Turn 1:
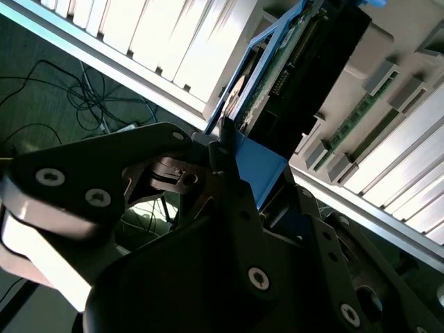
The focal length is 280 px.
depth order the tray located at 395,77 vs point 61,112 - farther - point 61,112
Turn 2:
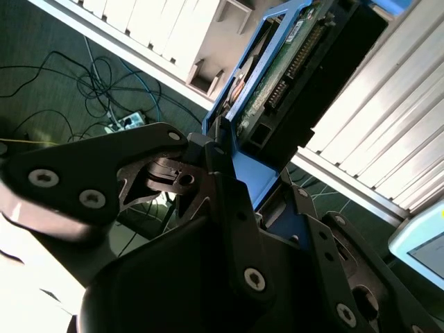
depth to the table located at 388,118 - 41.5 centimetres
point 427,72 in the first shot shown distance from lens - 28.6 centimetres
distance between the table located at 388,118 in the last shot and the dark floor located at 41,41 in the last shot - 154.7 centimetres
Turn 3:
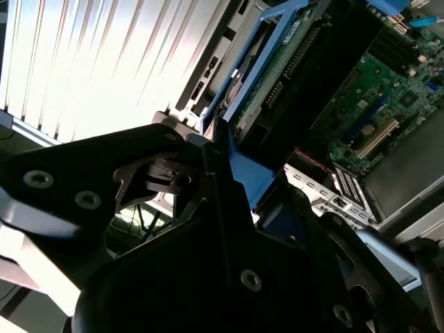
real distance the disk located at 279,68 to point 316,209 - 36.4 centimetres
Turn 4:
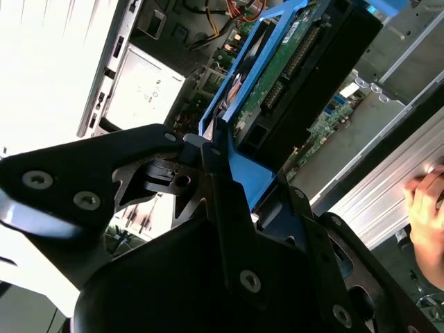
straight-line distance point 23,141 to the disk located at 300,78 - 72.0 centimetres
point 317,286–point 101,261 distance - 5.8 centimetres
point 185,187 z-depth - 12.2 centimetres
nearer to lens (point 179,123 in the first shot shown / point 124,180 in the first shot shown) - point 124,180 in the first shot shown
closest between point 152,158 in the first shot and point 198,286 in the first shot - point 198,286 in the first shot
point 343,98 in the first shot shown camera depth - 31.2 centimetres
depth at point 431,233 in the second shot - 45.9 centimetres
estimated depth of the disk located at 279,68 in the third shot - 13.0 centimetres
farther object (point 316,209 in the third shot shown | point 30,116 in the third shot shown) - point 30,116 in the third shot shown
